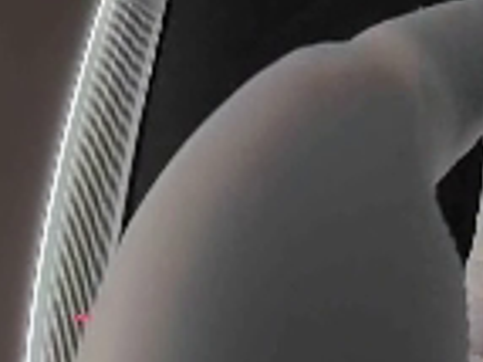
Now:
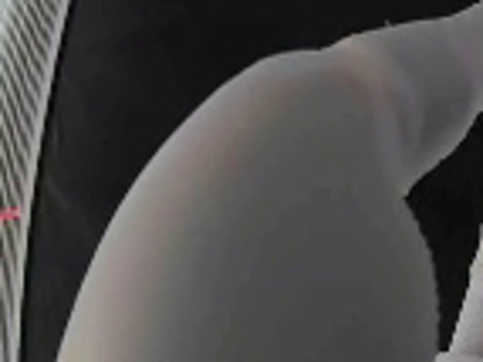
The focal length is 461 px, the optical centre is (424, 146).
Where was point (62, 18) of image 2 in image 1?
[135, 131]
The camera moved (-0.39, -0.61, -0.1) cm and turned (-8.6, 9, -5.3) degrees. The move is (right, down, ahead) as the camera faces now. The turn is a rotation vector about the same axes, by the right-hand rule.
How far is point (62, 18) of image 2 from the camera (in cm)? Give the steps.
Match in image 1: (135, 131)
Lens distortion: too large to triangulate
Depth ≈ 110.5 cm
